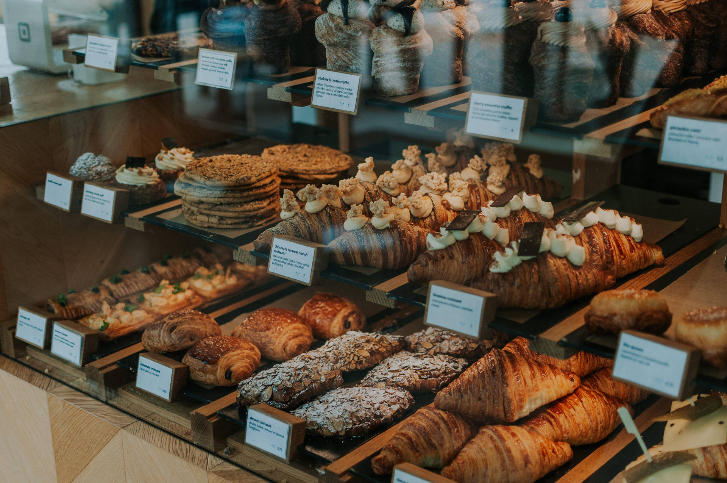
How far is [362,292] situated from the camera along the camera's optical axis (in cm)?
292

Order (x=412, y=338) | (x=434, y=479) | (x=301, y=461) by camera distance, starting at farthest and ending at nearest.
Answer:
(x=412, y=338)
(x=301, y=461)
(x=434, y=479)

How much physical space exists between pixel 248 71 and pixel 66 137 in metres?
0.99

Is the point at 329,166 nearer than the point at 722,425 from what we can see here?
No

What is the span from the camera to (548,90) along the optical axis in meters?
1.62

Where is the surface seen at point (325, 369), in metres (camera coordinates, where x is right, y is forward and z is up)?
(-0.12, 2.16, -0.40)

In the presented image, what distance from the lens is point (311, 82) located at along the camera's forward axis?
212 centimetres

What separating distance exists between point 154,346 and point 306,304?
1.87 ft

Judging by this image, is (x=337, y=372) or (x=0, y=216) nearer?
(x=337, y=372)

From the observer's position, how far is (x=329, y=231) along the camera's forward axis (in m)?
2.03

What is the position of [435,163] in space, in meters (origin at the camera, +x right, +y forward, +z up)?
(0.25, 2.36, 0.27)

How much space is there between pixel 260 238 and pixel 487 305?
82 centimetres

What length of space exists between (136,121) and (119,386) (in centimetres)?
114

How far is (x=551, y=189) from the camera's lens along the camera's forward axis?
2314mm

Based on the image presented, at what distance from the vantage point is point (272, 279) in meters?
3.02

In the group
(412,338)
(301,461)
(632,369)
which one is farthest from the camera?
(412,338)

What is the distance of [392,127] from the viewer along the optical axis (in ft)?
9.43

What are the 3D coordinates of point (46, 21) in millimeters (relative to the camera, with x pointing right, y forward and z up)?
(-1214, 2645, 843)

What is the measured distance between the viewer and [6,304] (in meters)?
2.72

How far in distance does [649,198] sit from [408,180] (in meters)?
0.80

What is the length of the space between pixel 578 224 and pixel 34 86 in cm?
217

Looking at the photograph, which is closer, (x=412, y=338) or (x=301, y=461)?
(x=301, y=461)

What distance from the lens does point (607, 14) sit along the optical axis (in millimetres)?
1628
